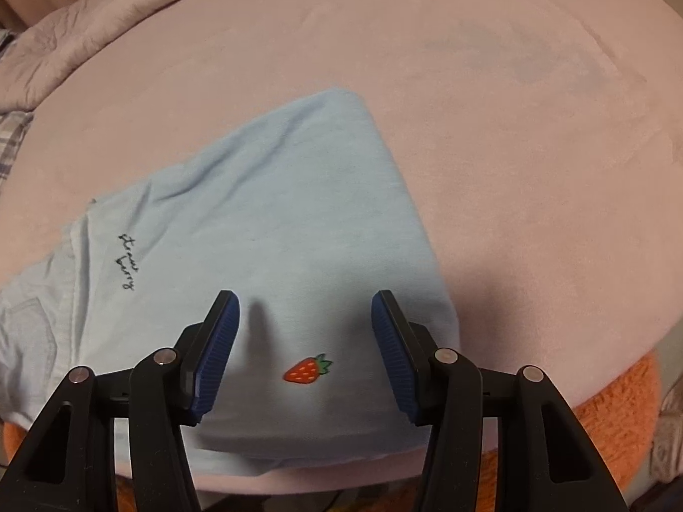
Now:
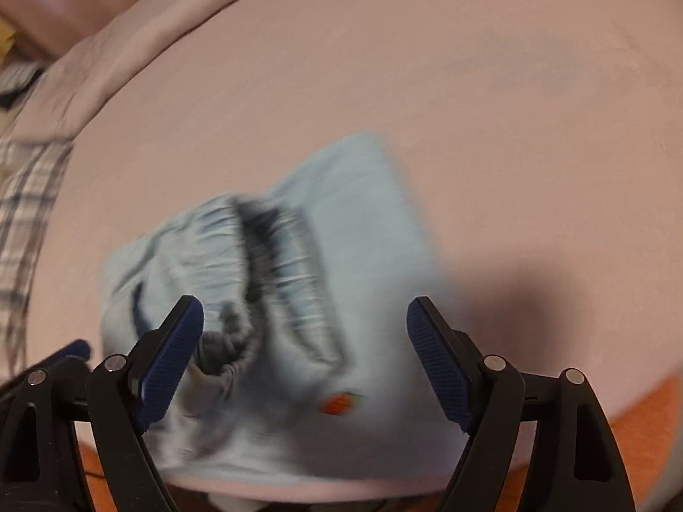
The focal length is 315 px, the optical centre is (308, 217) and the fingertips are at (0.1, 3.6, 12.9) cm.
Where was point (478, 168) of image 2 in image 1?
[452, 138]
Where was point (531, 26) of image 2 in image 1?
[511, 22]
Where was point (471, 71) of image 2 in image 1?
[449, 53]
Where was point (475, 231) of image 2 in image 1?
[448, 195]
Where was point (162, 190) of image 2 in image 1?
[119, 154]
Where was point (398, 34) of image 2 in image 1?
[379, 17]
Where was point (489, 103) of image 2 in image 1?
[465, 82]
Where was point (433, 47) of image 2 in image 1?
[413, 30]
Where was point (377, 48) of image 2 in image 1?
[357, 27]
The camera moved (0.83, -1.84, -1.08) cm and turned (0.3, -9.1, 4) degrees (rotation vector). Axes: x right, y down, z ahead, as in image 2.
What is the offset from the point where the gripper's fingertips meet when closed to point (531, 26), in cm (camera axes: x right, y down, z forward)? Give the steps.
In image 1: (511, 22)
Lens distortion: too large to triangulate
Estimated depth ~ 16.0 cm
Right of the camera ~ 17.1 cm
Down from the camera ~ -14.6 cm
Offset = (right, down, depth) - fingertips = (17.1, -14.6, 16.0) - (0.1, 3.6, 12.9) = (17.0, -18.2, 3.1) cm
Between the fingers? no
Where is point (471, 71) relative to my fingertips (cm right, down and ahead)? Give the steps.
In image 1: (449, 53)
Lens distortion: too large to triangulate
Estimated depth ~ 17.7 cm
Right of the camera ~ 11.2 cm
Down from the camera ~ -10.0 cm
Offset = (right, down, depth) - fingertips = (11.2, -10.0, 17.7) - (0.1, 3.6, 12.9) = (11.1, -13.6, 4.8) cm
Between the fingers? no
